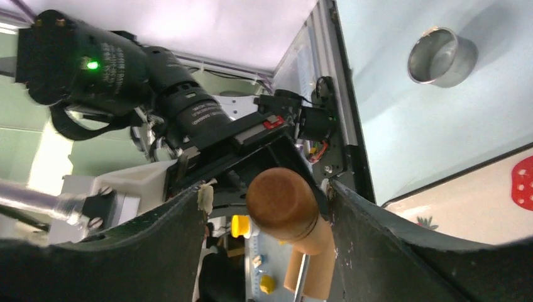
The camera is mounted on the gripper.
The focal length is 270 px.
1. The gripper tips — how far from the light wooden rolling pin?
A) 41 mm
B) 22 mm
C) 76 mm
A)
